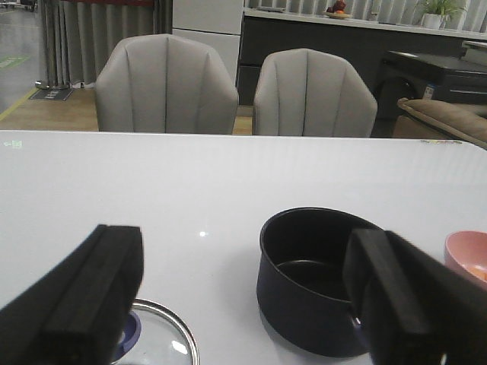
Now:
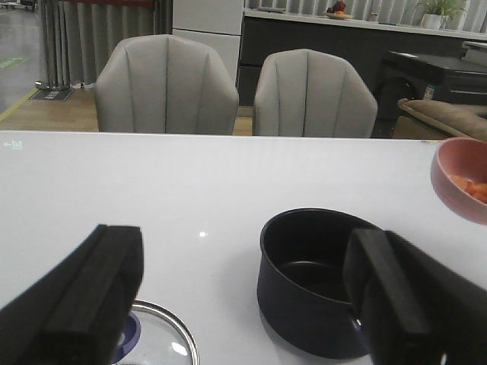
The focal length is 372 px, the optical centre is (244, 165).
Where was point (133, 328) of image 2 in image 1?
[133, 327]
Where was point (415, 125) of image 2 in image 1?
[414, 124]
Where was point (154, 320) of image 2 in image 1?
[154, 319]
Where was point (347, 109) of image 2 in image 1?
[347, 108]
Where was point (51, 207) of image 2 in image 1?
[51, 206]
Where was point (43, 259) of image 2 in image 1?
[44, 258]
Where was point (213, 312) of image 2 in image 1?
[213, 311]
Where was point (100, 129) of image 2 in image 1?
[99, 129]
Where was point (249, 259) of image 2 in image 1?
[249, 258]
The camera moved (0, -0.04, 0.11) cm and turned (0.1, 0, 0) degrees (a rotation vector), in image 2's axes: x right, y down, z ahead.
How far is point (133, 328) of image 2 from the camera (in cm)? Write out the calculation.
Same point in image 1: (133, 327)
Lens distortion: small
Corrected for the turn = (133, 327) rotated by (-0.1, 0, 0) degrees = (133, 328)
Disparity in x = 133 - 133 = 0 px, too small to triangulate
Depth by eye: about 33.7 cm
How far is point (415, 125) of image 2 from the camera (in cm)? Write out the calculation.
Same point in image 1: (414, 124)
Lens distortion: small
Corrected for the turn = (414, 124) rotated by (-0.1, 0, 0) degrees = (414, 125)
Disparity in x = 414 - 415 = -1 px, too small to triangulate
Depth by eye: about 167.6 cm
